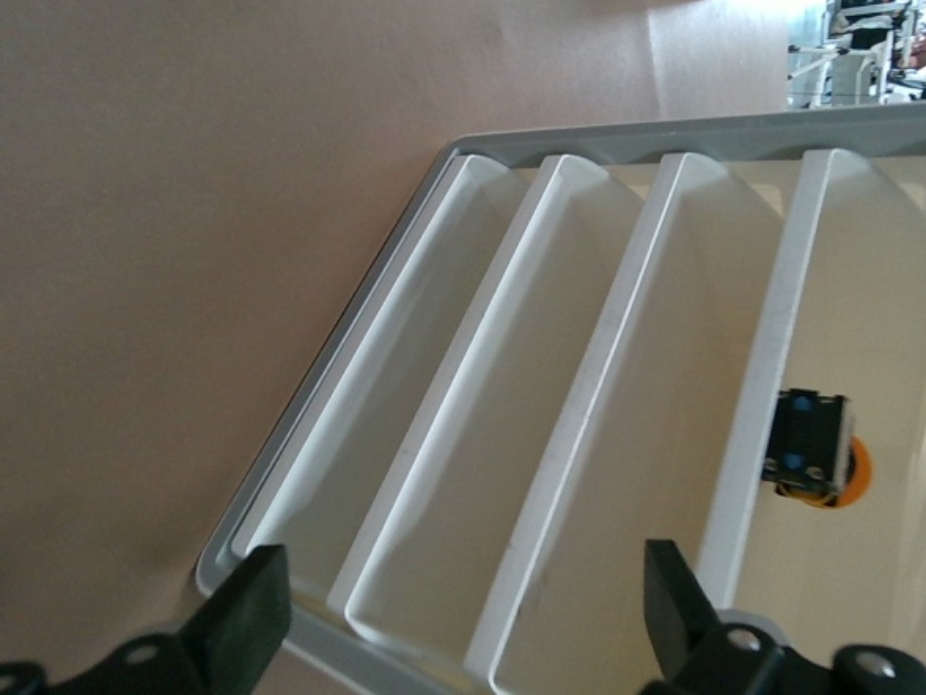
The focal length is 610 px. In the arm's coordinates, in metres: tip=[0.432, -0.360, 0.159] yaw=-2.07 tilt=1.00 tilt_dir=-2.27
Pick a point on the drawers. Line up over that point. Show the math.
Drawers: at (598, 414)
Where the gripper would land: (152, 425)
Error right in the picture: about 0.099 m
Error up in the picture: about 0.003 m
Picture right, in the arm's axes = (cos(yaw), sin(yaw)) = (cos(-2.07), sin(-2.07)) = (-0.479, -0.878)
Picture up, in the arm's axes = (-sin(yaw), cos(yaw)) = (0.878, -0.479)
Move = error right * picture right + error up * picture up = 0.099 * (-0.479, -0.878) + 0.003 * (0.878, -0.479) = (-0.045, -0.088) m
New position = tip + move = (0.432, -0.360) + (-0.045, -0.088) = (0.387, -0.448) m
Length of the move = sqrt((-0.045)^2 + (-0.088)^2) = 0.099 m
Lined up before moving (within 0.02 m)? 0.099 >= 0.02, so no
